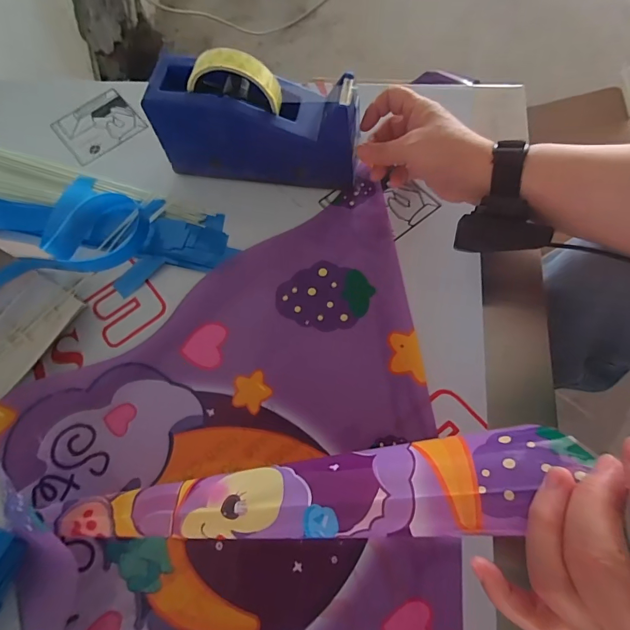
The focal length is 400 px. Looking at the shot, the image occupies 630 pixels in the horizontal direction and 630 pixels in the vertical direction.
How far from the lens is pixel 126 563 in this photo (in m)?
0.327

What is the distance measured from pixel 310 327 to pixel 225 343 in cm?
8.3

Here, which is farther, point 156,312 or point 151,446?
point 156,312

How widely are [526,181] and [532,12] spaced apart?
1179mm

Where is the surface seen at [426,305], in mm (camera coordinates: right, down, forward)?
(106, -9, 384)

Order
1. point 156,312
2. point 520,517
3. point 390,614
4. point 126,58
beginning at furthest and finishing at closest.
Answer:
point 126,58 → point 156,312 → point 390,614 → point 520,517

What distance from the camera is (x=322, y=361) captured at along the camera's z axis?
0.372 metres

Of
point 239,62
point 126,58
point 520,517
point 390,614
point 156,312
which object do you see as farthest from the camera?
point 126,58

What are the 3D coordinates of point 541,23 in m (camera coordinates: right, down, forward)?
(0.626, -0.809, 1.116)

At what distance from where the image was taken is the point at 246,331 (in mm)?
391

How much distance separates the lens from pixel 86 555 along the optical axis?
1.089 feet

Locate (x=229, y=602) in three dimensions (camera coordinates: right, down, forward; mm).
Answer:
(-67, 223, 314)

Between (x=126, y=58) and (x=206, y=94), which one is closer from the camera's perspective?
(x=206, y=94)

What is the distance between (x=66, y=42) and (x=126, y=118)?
1.871 feet

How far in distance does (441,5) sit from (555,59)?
1.159ft

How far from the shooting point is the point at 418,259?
40.2 centimetres

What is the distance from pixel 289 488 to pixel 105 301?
28.2 cm

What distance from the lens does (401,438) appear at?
34.0cm

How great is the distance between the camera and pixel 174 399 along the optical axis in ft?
1.214

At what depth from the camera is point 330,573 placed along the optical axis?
313 mm

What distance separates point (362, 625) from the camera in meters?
0.299

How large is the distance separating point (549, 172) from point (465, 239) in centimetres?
7.7
